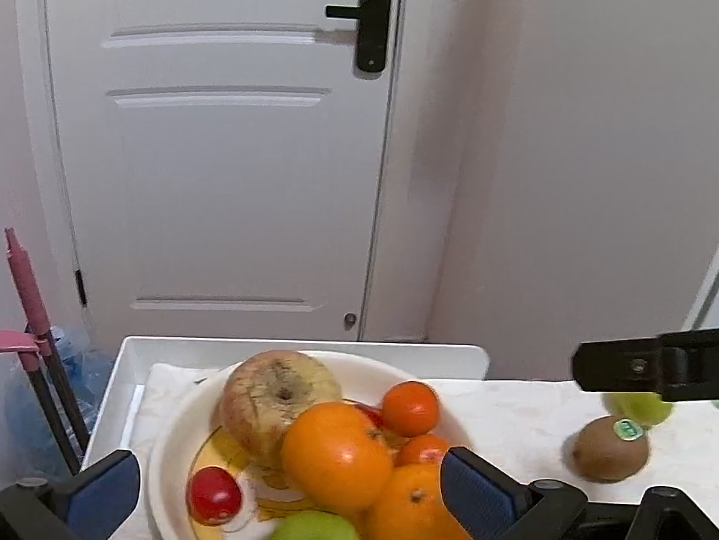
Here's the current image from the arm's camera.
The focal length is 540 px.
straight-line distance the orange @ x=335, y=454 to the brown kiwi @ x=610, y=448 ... 8.5 inches
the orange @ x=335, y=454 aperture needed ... 2.2 inches
